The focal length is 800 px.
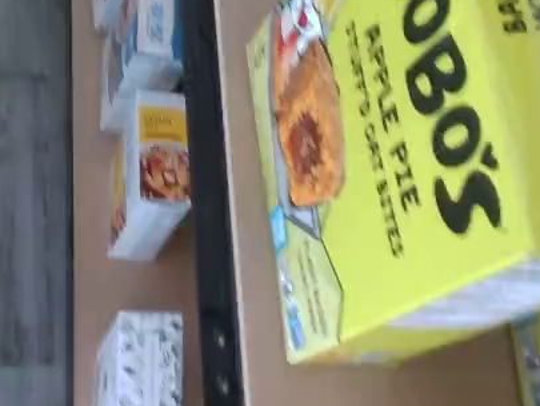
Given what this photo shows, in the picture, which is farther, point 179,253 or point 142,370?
point 179,253

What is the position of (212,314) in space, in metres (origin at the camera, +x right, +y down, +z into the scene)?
(-0.026, 0.051, 0.367)

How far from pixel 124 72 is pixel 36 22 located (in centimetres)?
34.1

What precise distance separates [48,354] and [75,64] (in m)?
0.392

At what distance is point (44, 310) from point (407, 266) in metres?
0.844

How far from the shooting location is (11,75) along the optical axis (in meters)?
1.129

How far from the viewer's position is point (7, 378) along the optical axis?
97.1 centimetres

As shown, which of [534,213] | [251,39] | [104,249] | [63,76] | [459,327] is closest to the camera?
[534,213]

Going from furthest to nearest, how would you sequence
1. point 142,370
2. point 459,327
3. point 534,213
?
point 142,370
point 459,327
point 534,213

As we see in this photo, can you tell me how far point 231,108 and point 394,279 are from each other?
0.145 m

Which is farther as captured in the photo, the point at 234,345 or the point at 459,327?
the point at 234,345

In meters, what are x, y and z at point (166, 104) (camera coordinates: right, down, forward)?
(-0.115, -0.109, 0.888)

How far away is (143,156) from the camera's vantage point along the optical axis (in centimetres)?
85.1

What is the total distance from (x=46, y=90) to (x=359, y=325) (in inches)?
37.42

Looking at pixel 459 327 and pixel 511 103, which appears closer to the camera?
pixel 511 103

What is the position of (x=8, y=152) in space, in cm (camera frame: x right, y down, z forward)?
(-35.7, -6.8, 108.2)

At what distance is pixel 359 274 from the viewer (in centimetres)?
27.6

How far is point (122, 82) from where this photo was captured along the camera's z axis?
92.6cm

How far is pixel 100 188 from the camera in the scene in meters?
1.024

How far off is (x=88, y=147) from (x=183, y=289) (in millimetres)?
226

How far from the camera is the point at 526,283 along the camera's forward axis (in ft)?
0.751

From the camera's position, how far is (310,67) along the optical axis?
1.025 feet

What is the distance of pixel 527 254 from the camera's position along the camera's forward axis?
0.204 metres
